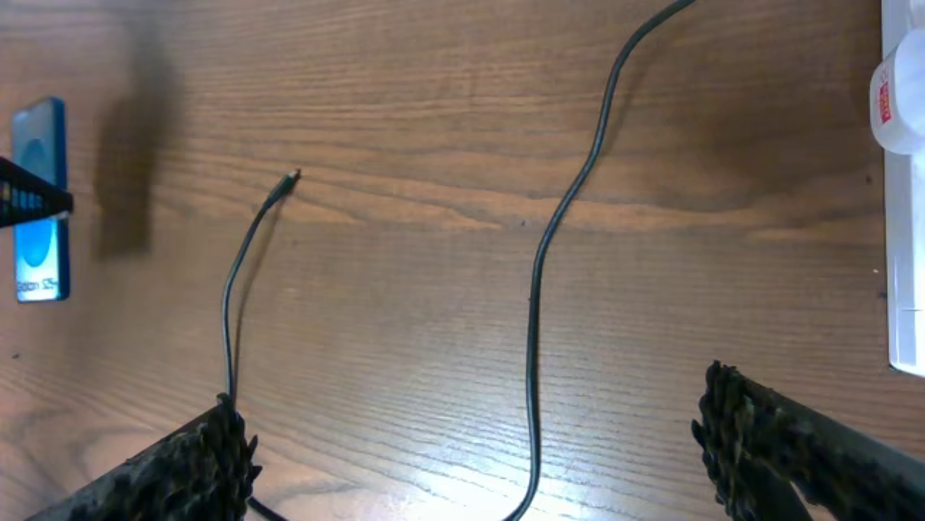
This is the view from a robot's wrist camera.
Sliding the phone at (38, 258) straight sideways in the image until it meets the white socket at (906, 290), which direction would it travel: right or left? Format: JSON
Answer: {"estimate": "right"}
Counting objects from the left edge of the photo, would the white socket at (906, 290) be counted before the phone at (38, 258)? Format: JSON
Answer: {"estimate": "no"}
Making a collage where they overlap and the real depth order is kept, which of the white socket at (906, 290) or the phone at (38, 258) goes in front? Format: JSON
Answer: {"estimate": "the white socket"}
